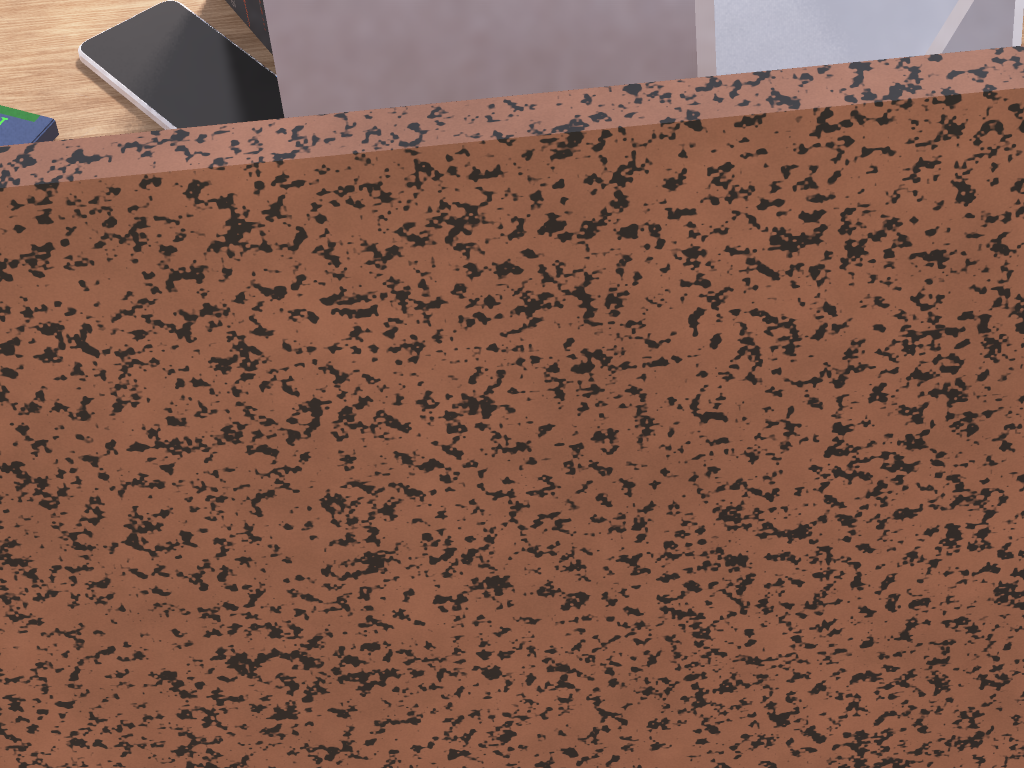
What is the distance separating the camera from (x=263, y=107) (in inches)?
57.79

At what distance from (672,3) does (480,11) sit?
7.5 centimetres

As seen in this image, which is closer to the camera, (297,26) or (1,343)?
(1,343)

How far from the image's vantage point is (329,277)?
770mm

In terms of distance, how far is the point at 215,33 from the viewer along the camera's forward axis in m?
1.524

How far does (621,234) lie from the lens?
0.764 metres

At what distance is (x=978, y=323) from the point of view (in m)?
0.798

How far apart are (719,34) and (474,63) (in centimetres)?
24.6

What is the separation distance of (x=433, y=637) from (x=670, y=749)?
4.36 inches

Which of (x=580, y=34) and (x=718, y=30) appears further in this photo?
(x=718, y=30)

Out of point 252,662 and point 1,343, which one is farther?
point 252,662

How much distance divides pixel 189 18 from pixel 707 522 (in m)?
0.779

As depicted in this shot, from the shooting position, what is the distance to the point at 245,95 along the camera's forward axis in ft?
4.848

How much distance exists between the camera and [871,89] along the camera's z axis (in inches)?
29.09

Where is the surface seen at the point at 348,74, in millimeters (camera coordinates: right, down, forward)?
(-58, -110, 901)

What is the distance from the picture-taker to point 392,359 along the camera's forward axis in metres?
0.795

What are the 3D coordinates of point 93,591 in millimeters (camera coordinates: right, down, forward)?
(-143, 71, 863)
